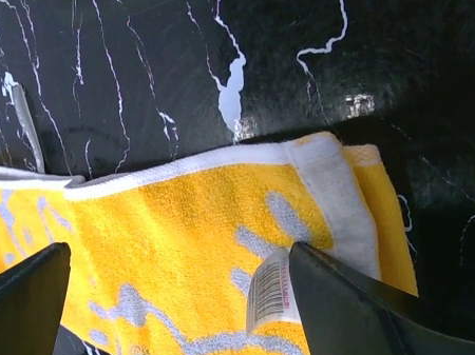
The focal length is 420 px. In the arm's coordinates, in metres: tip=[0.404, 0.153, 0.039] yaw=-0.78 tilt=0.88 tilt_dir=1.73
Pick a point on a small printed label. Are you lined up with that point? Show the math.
Small printed label: pixel (270, 302)
Spot straight below the gripper: (222, 229)
Offset right in the image ≈ 0.027 m
Offset up in the image ≈ -0.020 m
Image right, in the arm's axes = (cos(yaw), sin(yaw)) = (cos(-0.78), sin(-0.78)) = (0.711, -0.703)
Image up, in the arm's axes = (-sin(yaw), cos(yaw)) = (0.703, 0.711)
Move = offset right × image right + offset up × image up = 0.027 × (0.711, -0.703) + (-0.020) × (0.703, 0.711) = (0.005, -0.033) m
New position = tip + move = (0.404, 0.153) + (0.005, -0.033) = (0.409, 0.120) m
Distance to move = √(0.005² + (-0.033)²) = 0.033 m
Lined up (within 0.02 m)? 0.033 ≥ 0.02, so no
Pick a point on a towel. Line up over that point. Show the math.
Towel: pixel (170, 240)
Spot straight below the gripper: (222, 229)
Offset right in the image ≈ -0.029 m
Offset up in the image ≈ -0.016 m
Image right, in the arm's axes = (cos(yaw), sin(yaw)) = (cos(-0.78), sin(-0.78)) = (0.711, -0.703)
Image up, in the arm's axes = (-sin(yaw), cos(yaw)) = (0.703, 0.711)
Move = offset right × image right + offset up × image up = -0.029 × (0.711, -0.703) + (-0.016) × (0.703, 0.711) = (-0.032, 0.009) m
New position = tip + move = (0.404, 0.153) + (-0.032, 0.009) = (0.372, 0.162) m
Distance to move = √((-0.032)² + 0.009²) = 0.033 m
Already lined up (within 0.02 m)? 0.033 ≥ 0.02, so no
